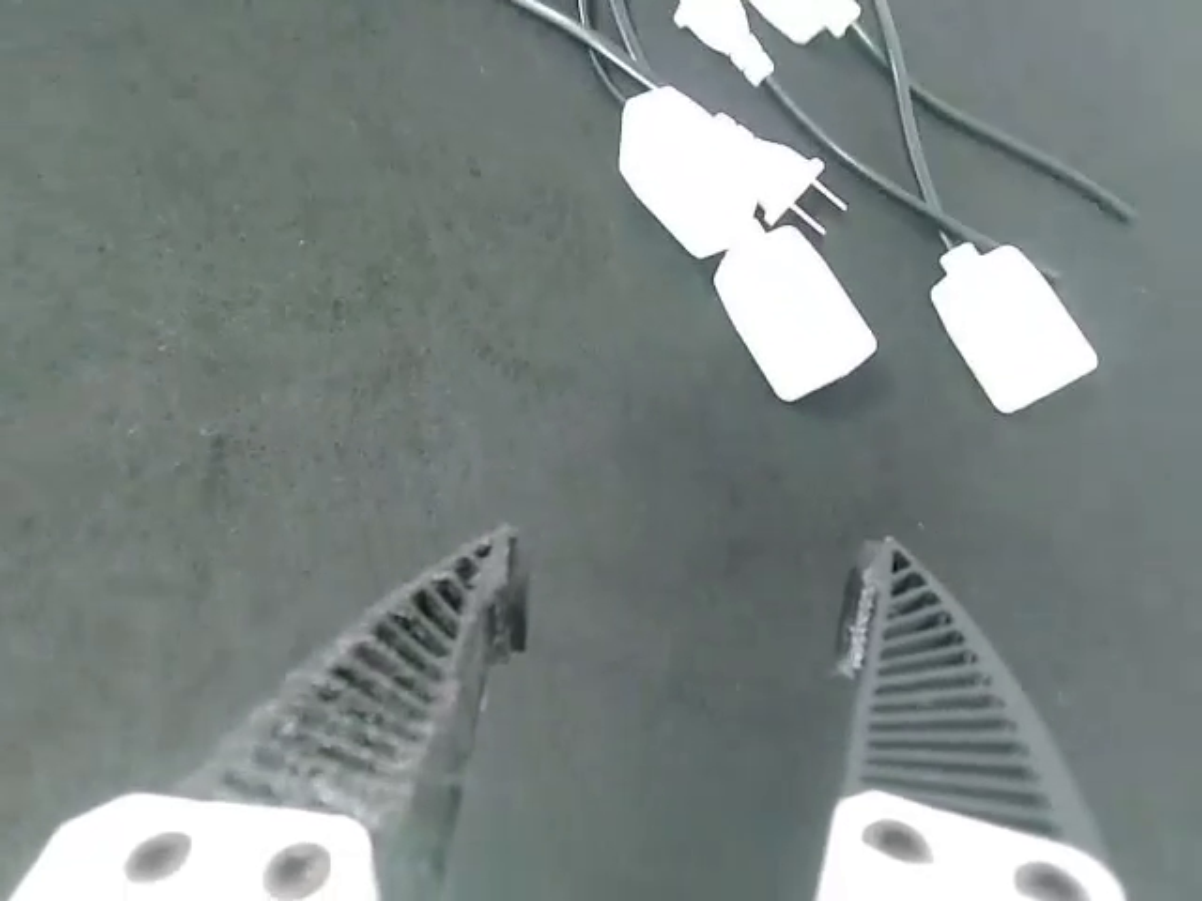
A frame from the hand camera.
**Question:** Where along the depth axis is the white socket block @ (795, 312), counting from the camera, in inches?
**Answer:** Somewhere near 10.6 inches.

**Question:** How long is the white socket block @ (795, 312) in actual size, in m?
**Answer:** My estimate is 0.054 metres.

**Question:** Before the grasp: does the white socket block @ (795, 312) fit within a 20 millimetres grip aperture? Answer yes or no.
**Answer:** No.

